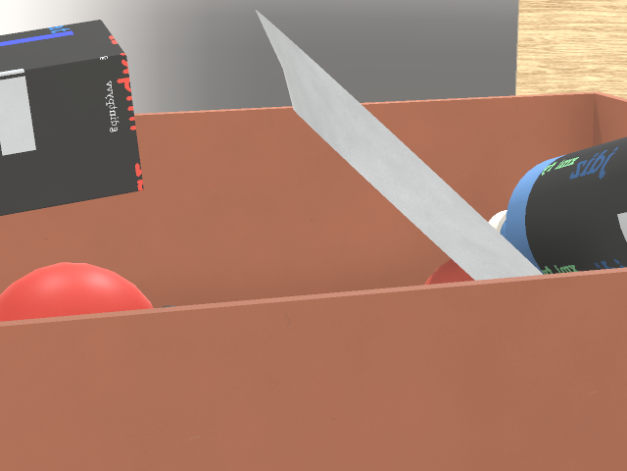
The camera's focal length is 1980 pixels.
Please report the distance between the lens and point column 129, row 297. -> 78.3 cm
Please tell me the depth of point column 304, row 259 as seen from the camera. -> 108.0 cm
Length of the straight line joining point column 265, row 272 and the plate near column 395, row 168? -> 29.4 cm
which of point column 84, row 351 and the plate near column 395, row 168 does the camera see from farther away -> the plate near column 395, row 168
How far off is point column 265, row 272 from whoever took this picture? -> 107.2 cm
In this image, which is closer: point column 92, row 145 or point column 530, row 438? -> point column 530, row 438
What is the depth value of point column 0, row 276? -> 101.5 cm
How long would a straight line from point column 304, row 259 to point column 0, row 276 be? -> 16.9 cm
